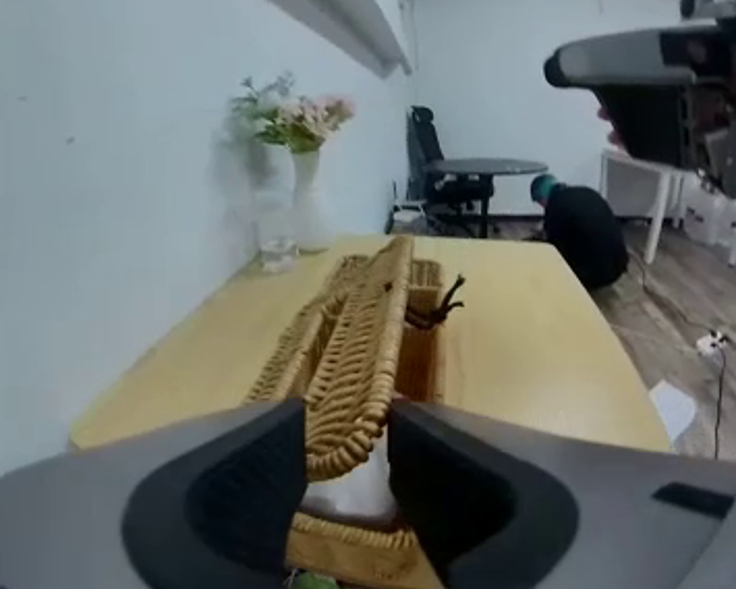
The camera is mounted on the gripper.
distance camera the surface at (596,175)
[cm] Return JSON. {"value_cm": 244.0}
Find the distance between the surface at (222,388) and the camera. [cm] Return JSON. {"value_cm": 32.2}
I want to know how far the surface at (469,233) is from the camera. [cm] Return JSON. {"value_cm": 241.1}
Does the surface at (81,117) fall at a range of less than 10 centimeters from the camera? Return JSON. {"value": false}
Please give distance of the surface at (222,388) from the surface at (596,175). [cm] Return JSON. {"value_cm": 332.3}
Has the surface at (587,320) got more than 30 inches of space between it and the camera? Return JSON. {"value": false}
